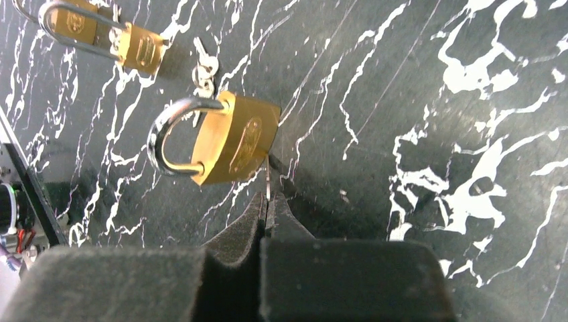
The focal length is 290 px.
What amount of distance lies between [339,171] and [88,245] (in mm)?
269

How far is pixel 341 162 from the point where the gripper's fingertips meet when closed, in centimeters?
4.1

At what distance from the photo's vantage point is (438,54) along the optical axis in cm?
12.2

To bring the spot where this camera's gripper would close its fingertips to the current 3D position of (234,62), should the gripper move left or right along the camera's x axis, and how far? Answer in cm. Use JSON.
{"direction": "left", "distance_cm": 2.3}

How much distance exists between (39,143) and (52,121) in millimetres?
47

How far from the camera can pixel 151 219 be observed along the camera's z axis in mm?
228

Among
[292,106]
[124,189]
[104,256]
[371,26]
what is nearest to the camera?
[104,256]

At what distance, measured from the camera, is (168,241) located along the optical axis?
217 millimetres

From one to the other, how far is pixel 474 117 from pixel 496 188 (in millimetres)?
29

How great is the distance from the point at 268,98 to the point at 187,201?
9.5 centimetres

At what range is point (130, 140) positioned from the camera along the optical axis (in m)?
0.243

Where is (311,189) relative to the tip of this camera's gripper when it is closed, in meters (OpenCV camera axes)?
(0.022, -0.004, 0.005)

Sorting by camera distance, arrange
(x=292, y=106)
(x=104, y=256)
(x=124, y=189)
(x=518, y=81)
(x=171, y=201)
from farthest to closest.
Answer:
1. (x=124, y=189)
2. (x=171, y=201)
3. (x=292, y=106)
4. (x=518, y=81)
5. (x=104, y=256)

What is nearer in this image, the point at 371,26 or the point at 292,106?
the point at 371,26

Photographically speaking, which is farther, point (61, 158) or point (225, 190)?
point (61, 158)

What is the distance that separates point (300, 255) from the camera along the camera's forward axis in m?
0.033

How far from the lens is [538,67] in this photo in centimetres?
10.5

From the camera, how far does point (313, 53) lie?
15.3 centimetres

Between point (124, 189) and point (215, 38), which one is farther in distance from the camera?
point (124, 189)

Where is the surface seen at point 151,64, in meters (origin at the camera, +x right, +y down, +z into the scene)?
(-0.101, -0.075, 0.218)

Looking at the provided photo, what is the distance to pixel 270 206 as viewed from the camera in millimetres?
118

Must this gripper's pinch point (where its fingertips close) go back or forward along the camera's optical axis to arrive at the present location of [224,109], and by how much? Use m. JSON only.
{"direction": "back", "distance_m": 0.019}

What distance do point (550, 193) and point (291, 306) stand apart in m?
0.121

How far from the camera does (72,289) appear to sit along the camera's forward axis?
0.099ft

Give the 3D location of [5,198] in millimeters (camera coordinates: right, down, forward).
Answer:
(-328, 41, 337)

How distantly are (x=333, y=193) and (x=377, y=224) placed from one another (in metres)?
0.026

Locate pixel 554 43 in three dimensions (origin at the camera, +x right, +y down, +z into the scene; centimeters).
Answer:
(9.7, -4.3, 10.3)
